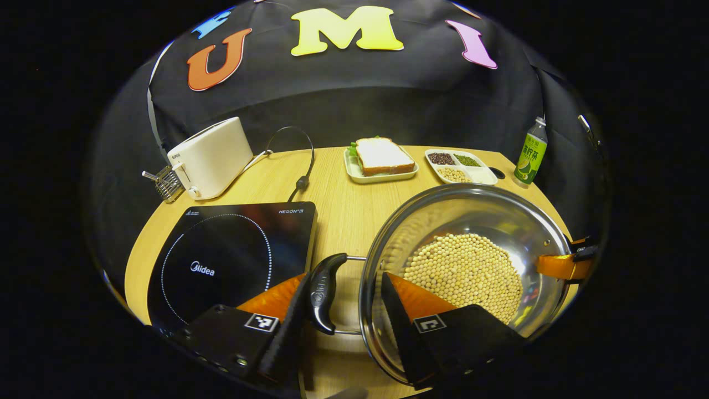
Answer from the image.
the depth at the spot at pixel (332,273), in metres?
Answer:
I'd say 0.127 m.
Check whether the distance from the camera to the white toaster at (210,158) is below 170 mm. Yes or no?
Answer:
no
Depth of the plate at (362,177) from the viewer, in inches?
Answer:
Around 12.0 in.
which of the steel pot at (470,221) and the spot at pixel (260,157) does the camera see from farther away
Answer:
My answer is the spot at pixel (260,157).
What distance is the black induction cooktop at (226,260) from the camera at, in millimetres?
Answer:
It's about 143 mm away.
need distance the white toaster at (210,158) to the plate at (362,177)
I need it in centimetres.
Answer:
It comes to 31.1 cm.
